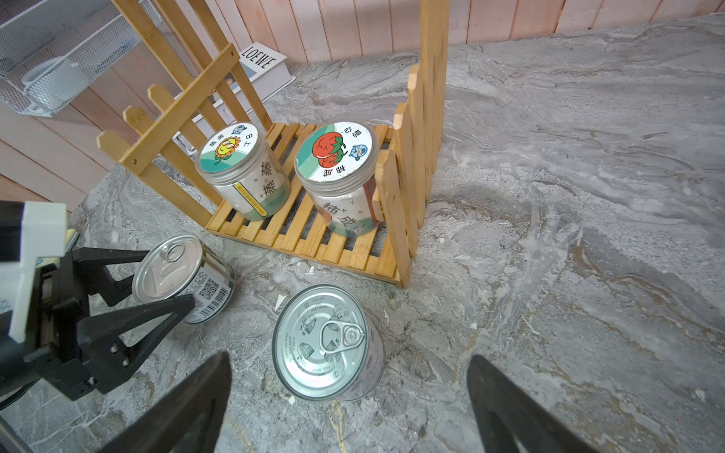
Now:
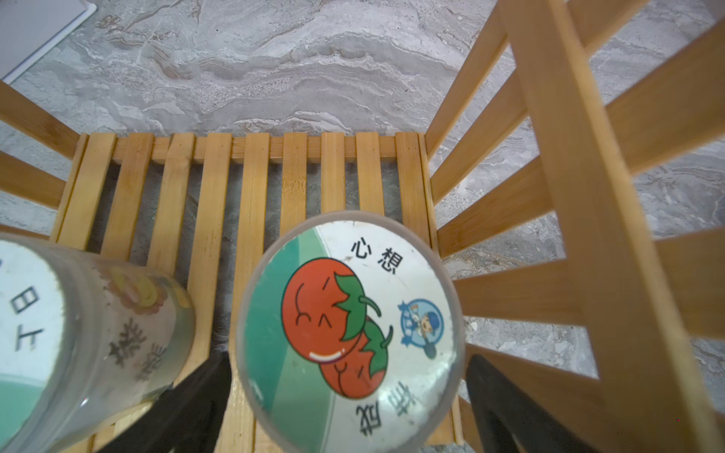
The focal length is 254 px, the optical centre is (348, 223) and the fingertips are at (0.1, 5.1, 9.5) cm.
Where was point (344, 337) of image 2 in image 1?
[330, 152]
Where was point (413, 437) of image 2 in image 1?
[340, 179]
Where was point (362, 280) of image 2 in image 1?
[343, 138]
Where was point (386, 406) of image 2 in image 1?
[334, 170]
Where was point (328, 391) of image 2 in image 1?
[318, 165]
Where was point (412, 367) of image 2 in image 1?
[348, 162]
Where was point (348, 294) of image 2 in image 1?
[337, 142]
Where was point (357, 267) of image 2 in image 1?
[344, 135]
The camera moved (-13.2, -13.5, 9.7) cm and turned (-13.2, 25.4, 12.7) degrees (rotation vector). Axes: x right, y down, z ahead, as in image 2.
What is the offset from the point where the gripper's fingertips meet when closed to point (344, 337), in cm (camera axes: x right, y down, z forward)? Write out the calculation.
Match in image 1: (330, 152)
Lens distortion: small, but non-square pixels can throw off triangulation
Estimated depth ≈ 9.2 cm
Right of the camera ≈ -0.1 cm
Down from the camera ≈ 3.9 cm
Offset = (right, down, depth) − fingertips = (-0.1, 3.9, 9.2) − (0.1, 5.1, 9.5) = (-0.2, -1.2, -0.3) cm
Between the fingers? maybe
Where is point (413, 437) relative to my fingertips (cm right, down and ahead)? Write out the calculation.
Match in image 1: (340, 179)
Lens distortion: small
With the camera's turn undone = (340, 179) rotated by (13.2, -25.4, -12.7) degrees = (192, 121)
Parallax in y = 121 − 437 = -316 px
Pixels from centre = 121 − 223 = -102 px
Depth = (focal length × move down − pixels from centre × move ahead) ÷ parallax = (254 × (-13.5) − (-102) × 9.7) ÷ (-316) = (-3429 − (-989.4)) ÷ (-316) = -2439.6 ÷ (-316) = 7.7 cm
Right of the camera ≈ 2.0 cm
Down from the camera ≈ 6.1 cm
Offset = (right, down, depth) − fingertips = (2.0, 6.1, 7.7) − (0.1, 5.1, 9.5) = (1.9, 1.0, -1.8) cm
Between the fingers? yes
